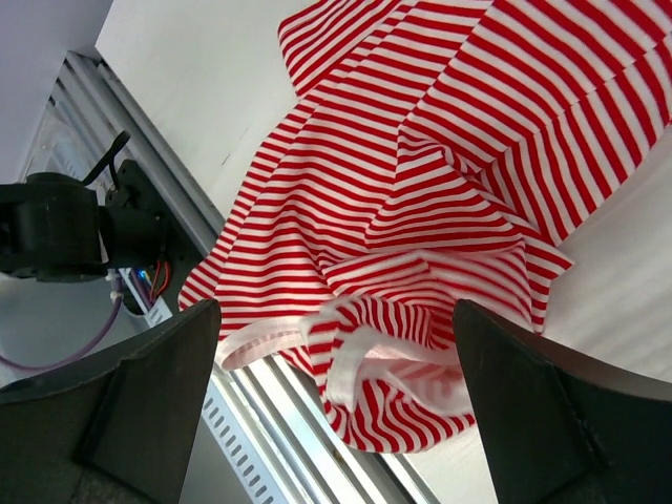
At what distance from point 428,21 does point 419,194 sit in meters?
0.117

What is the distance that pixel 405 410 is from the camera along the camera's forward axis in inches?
9.29

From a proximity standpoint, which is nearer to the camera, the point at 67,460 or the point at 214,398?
the point at 67,460

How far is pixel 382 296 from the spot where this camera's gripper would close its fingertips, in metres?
0.135

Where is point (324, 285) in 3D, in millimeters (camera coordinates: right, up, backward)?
(-11, -21, -309)

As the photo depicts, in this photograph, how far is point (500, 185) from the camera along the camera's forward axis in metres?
0.257

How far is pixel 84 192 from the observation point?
0.345m

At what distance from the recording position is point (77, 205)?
0.335m

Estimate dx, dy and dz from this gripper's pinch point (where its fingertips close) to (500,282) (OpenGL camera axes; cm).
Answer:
(9.6, 0.4, -9.3)

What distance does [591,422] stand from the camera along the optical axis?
0.069 meters

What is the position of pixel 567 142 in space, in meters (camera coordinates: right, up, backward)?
(0.127, 0.064, -0.228)

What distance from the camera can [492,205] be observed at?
24.7 cm

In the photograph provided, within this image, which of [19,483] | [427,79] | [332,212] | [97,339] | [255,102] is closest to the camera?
[19,483]

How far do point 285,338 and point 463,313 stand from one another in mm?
220

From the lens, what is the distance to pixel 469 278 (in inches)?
9.83

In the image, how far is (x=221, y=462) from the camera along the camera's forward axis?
40.6 cm

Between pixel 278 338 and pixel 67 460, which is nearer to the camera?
pixel 67 460

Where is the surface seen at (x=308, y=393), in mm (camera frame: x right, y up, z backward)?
(-28, -117, -352)

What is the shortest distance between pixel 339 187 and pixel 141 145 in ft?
0.951

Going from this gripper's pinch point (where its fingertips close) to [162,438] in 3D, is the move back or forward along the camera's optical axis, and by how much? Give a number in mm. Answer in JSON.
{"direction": "back", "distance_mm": 47}

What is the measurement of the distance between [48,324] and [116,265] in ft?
0.989

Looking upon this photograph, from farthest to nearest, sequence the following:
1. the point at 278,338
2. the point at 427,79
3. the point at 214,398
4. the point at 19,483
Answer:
the point at 214,398
the point at 278,338
the point at 427,79
the point at 19,483

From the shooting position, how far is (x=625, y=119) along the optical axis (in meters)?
0.211

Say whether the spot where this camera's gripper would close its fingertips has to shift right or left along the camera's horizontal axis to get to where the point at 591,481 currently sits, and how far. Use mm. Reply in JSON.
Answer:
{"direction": "right", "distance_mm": 45}

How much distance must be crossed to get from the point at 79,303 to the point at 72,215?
26.6cm

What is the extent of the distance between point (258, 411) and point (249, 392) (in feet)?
0.064
